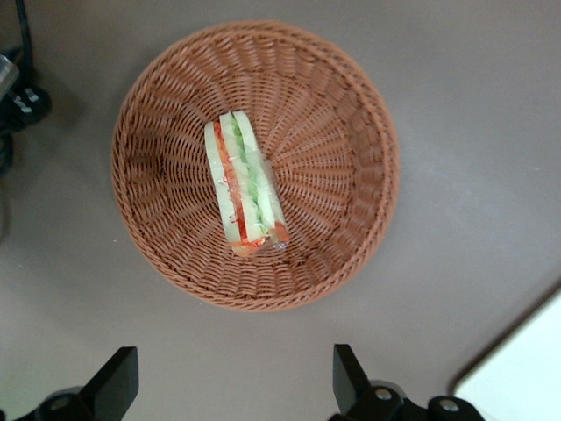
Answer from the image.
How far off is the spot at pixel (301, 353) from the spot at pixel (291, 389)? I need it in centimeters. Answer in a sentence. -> The straight-line distance between the spot at pixel (291, 389) and the spot at pixel (301, 353) is 6.0 centimeters.
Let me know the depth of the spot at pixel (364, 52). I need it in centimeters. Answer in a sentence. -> From where the picture was taken, the spot at pixel (364, 52) is about 35.9 centimeters away.
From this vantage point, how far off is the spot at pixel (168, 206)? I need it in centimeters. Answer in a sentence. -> The estimated depth of the spot at pixel (168, 206) from the camera is 39.8 centimeters.
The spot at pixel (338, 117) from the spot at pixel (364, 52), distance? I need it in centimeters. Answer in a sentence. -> Going straight from the spot at pixel (338, 117) to the spot at pixel (364, 52) covers 7.3 centimeters.
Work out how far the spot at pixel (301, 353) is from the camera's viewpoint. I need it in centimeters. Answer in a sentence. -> The z-distance from the camera to the spot at pixel (301, 353) is 44.8 centimeters.
